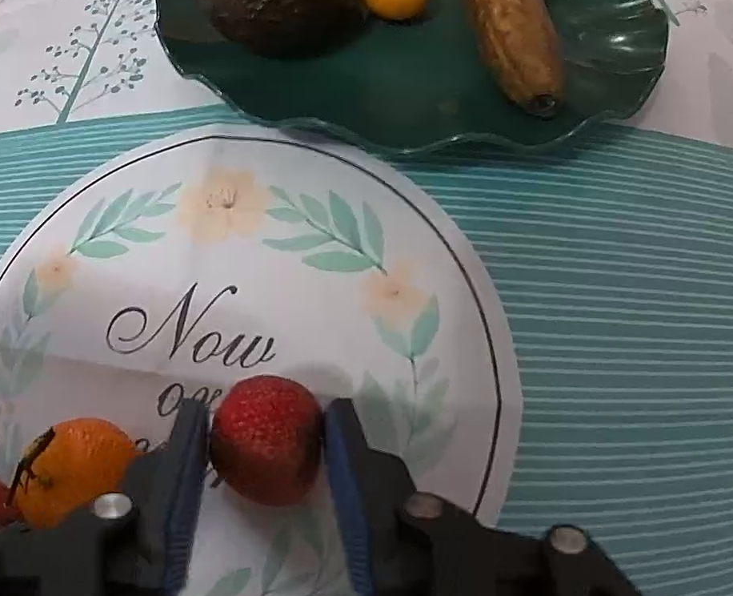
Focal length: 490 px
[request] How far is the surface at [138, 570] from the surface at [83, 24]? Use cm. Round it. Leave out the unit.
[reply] 29
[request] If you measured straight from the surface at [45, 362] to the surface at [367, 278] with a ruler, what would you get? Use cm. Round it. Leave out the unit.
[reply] 12
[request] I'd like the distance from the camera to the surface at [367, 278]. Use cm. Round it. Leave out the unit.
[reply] 15
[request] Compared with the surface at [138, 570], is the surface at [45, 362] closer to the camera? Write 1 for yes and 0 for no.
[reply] 0
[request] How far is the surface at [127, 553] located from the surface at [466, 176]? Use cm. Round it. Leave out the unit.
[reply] 15
